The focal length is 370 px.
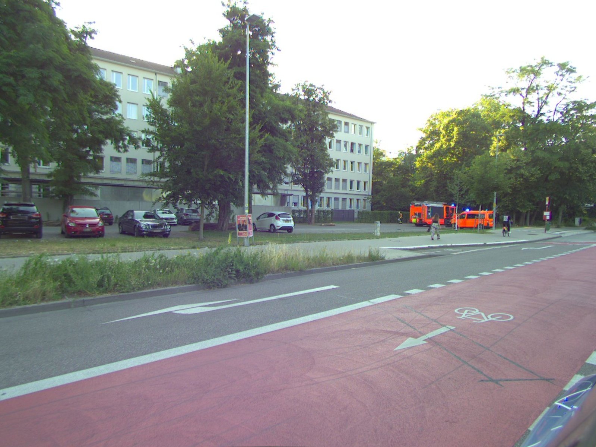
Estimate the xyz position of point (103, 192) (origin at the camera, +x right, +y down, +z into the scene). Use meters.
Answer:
(-18.06, -2.83, 33.02)

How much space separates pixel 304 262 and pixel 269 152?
1439 cm

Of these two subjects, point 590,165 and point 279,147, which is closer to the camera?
point 279,147

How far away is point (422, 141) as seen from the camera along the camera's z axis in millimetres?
74311

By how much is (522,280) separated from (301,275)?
521cm

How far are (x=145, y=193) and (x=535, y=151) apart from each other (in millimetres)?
46715

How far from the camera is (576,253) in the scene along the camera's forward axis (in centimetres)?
1649

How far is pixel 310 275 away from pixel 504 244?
16.4m

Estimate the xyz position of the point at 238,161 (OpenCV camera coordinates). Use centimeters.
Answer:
(-275, -273, 1682)

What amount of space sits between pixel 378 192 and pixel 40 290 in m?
75.1

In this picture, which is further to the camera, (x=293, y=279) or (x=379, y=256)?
(x=379, y=256)

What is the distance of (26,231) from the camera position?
52.3 ft

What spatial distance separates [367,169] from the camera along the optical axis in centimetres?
6926

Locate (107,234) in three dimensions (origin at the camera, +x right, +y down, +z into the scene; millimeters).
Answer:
(-10417, 588, 19482)

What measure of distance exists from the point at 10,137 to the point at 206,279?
12228 mm

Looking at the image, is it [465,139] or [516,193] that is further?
[465,139]

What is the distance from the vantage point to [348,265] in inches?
445

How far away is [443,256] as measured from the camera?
1487 centimetres

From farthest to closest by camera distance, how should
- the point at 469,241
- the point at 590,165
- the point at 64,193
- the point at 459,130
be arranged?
the point at 459,130 > the point at 590,165 > the point at 64,193 > the point at 469,241

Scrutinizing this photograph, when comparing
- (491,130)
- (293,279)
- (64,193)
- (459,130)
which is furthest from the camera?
(491,130)

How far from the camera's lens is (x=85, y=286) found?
659 centimetres

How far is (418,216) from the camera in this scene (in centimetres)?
4822

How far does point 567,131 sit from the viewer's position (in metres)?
47.8
